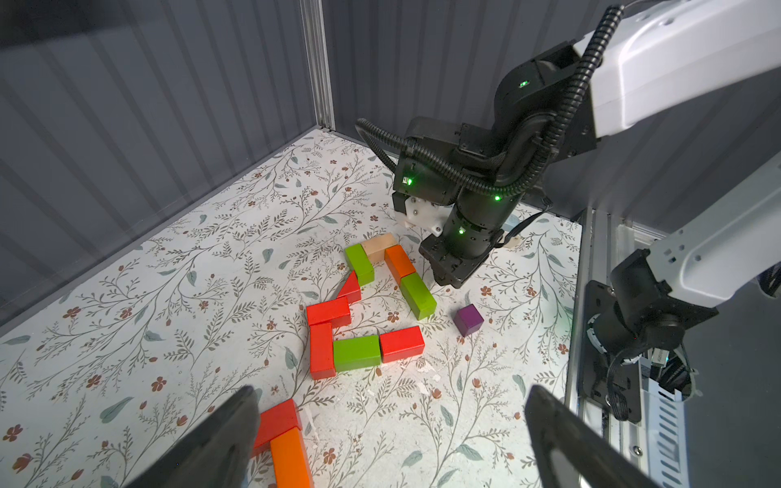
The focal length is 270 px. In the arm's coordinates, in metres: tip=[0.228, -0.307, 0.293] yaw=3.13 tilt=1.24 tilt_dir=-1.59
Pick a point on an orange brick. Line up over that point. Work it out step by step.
Orange brick: at (399, 261)
Going straight down, the gripper lands at: (380, 484)
Offset right in the picture ≈ 0.024 m
Offset up in the picture ≈ 0.266 m
Picture right, in the arm's axes = (cos(yaw), sin(yaw)) = (cos(3.13), sin(3.13)) = (-1.000, 0.012)
Picture up, in the arm's axes = (-sin(yaw), cos(yaw)) = (-0.012, -1.000)
Move = offset right × picture right + offset up × picture up = 0.024 × (-1.000, 0.012) + 0.266 × (-0.012, -1.000) = (-0.027, -0.266) m
New position = tip + move = (0.228, -0.307) + (-0.027, -0.266) = (0.201, -0.573) m
Distance to move = √((-0.027)² + (-0.266)²) = 0.267 m
Already lined up (within 0.02 m)? 0.267 ≥ 0.02, so no
